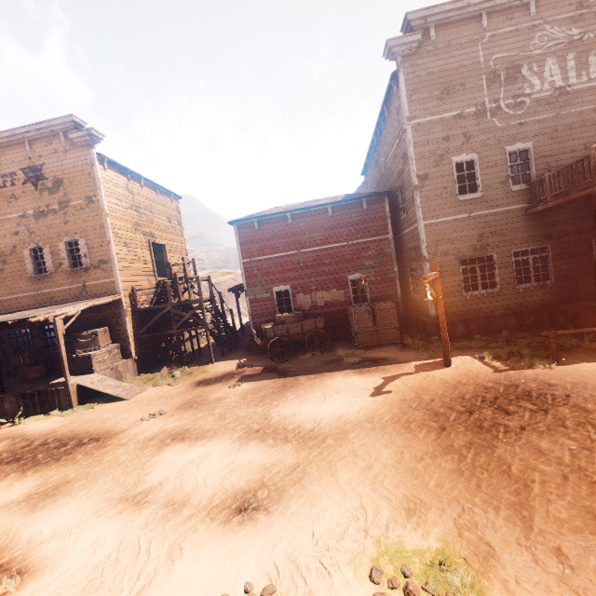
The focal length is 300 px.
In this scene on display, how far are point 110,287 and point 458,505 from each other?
16081 mm

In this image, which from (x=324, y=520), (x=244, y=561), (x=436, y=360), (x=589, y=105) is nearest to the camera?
(x=244, y=561)

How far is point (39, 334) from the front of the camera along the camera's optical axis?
15422 millimetres

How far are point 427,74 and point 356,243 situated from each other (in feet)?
24.0

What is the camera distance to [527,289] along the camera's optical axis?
11.9 meters

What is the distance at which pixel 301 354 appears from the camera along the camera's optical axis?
1420 cm

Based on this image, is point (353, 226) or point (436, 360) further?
point (353, 226)

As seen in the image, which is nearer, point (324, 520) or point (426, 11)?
point (324, 520)

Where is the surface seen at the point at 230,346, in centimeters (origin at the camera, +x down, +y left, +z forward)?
(290, 401, 1770)

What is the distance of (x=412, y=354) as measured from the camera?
37.8 ft

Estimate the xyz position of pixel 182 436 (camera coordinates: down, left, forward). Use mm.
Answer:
(3571, 2994, 7695)

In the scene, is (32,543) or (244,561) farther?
(32,543)

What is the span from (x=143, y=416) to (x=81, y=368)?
5.64 meters

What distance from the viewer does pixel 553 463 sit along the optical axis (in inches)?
186

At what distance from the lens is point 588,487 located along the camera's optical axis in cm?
416

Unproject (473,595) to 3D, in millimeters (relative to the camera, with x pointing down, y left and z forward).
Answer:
(2966, -1750, 2971)

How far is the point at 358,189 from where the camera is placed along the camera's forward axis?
36.4 m

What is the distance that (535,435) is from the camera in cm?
547

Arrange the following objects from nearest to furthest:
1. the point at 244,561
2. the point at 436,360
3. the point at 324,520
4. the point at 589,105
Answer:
the point at 244,561 < the point at 324,520 < the point at 436,360 < the point at 589,105

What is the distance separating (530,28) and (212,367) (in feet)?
62.3

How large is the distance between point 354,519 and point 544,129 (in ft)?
48.6

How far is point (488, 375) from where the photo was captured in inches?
331

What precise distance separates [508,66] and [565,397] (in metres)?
12.3
